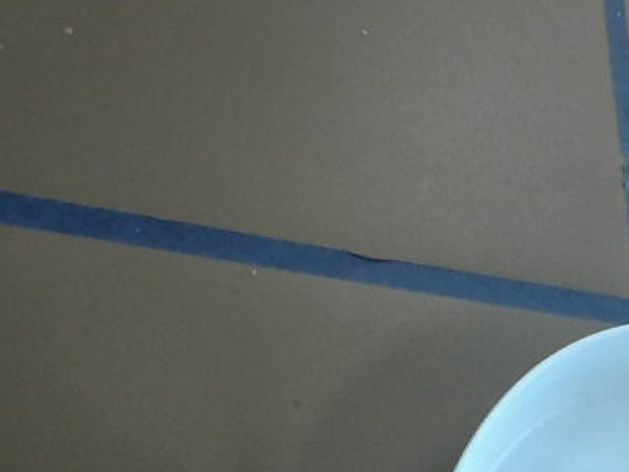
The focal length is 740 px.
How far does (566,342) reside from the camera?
22.9 cm

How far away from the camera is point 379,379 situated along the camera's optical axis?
0.690 feet

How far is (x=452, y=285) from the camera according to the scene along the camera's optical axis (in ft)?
0.749

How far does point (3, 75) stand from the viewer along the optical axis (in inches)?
9.03

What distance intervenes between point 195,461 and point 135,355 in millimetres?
33

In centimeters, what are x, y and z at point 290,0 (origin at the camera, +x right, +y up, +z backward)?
(-0.8, 8.2, -26.5)

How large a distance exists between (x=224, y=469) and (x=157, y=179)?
3.45 inches

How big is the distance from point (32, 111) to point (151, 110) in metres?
0.034

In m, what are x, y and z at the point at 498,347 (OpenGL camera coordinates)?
(0.057, -0.034, -0.223)

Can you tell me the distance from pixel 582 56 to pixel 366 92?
93mm

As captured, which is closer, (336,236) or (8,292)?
(8,292)

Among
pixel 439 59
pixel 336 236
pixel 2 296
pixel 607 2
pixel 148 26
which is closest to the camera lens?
pixel 2 296

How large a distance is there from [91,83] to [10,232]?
55 millimetres

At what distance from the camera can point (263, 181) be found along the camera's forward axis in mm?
231

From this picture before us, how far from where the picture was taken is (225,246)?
21.8cm

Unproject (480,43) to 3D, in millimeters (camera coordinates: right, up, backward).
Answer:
(62, 71, -276)

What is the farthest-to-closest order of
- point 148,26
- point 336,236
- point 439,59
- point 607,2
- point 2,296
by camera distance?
1. point 607,2
2. point 439,59
3. point 148,26
4. point 336,236
5. point 2,296

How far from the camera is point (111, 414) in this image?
0.190 m

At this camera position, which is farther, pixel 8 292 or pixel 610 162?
pixel 610 162

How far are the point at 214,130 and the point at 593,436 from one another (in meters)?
0.146

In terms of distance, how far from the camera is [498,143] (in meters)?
0.257

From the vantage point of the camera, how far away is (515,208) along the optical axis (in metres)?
0.247

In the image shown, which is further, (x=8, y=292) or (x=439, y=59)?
(x=439, y=59)
